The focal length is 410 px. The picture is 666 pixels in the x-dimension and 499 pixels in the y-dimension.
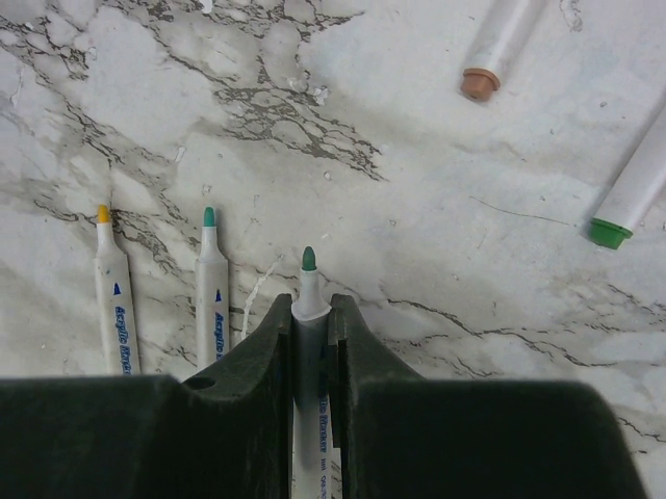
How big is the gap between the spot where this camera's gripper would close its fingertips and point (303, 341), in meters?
0.033

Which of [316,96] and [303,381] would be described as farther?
[316,96]

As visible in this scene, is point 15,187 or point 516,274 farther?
point 15,187

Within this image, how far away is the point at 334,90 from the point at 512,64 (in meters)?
0.062

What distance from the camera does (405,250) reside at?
15.3 centimetres

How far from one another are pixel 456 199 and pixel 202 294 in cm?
10.1

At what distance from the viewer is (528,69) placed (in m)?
0.139

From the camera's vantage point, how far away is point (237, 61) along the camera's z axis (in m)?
0.152

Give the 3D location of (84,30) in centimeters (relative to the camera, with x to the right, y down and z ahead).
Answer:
(-9.8, -8.6, 15.8)

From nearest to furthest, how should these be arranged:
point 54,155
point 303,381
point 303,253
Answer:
point 303,381
point 303,253
point 54,155

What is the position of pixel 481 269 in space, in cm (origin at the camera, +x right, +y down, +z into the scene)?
(5.4, 0.7, 15.0)

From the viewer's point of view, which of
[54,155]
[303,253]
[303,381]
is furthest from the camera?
[54,155]

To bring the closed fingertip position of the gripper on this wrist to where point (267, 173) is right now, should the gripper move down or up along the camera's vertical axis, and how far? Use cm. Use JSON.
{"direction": "up", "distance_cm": 4.8}

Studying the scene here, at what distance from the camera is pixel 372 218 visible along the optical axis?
15.3 centimetres

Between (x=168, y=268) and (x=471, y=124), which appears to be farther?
(x=168, y=268)

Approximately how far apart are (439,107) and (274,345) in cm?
10.1

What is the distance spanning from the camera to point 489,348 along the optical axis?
0.154 m

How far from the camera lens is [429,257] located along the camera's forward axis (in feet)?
0.500

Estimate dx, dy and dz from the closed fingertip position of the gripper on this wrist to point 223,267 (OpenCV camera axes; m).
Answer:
(-0.036, -0.012, 0.010)

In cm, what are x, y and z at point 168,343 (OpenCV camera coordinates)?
(-7.1, 3.9, 17.2)

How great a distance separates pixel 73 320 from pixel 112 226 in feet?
0.156

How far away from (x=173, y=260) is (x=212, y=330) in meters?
0.034

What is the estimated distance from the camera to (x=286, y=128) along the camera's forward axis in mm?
153

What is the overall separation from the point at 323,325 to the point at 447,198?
67mm

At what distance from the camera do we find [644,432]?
5.93 inches

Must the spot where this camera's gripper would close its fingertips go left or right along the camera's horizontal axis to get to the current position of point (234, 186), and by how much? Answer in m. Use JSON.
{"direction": "left", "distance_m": 0.032}

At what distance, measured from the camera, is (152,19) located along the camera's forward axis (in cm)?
15.4
